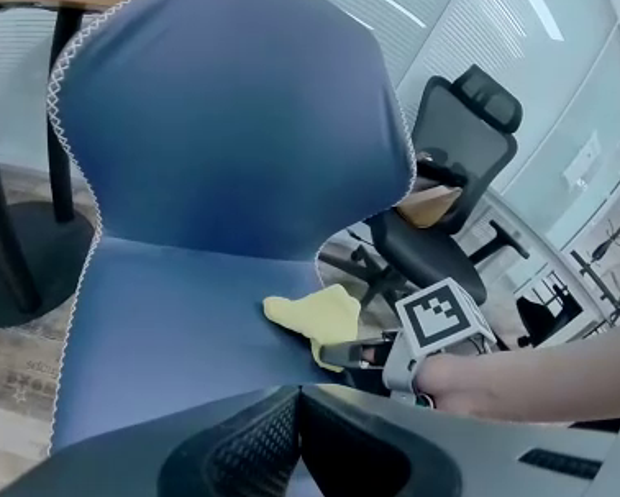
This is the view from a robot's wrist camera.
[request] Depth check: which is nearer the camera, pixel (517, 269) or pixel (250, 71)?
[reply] Pixel (250, 71) is closer.
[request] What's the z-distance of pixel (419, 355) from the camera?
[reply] Around 20.5 centimeters.
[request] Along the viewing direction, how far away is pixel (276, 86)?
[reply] It's roughly 26.6 centimeters from the lens.
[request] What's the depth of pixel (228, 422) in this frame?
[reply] Its depth is about 6.1 centimeters.
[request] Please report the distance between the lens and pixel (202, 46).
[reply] Looks like 20.9 centimeters.
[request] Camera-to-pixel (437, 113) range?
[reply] The camera is 91.3 centimeters from pixel (437, 113).
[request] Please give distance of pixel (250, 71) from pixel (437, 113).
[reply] Close to 96.1 centimeters.
